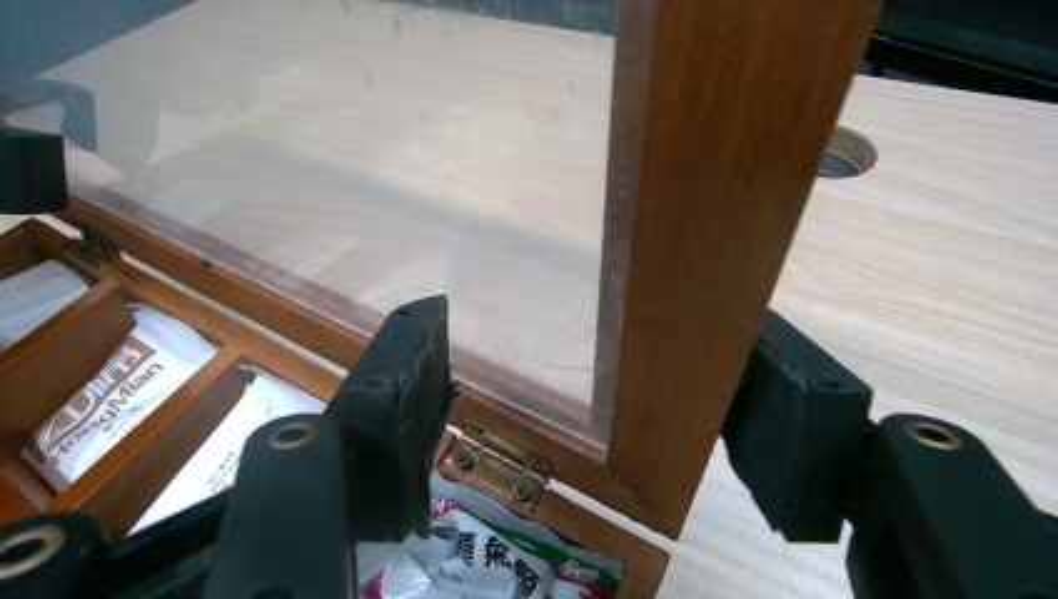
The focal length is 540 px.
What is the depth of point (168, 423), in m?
0.142
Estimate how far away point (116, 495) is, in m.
0.135
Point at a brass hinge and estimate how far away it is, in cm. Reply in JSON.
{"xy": [495, 465], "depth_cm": 12.7}
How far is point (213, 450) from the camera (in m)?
0.145
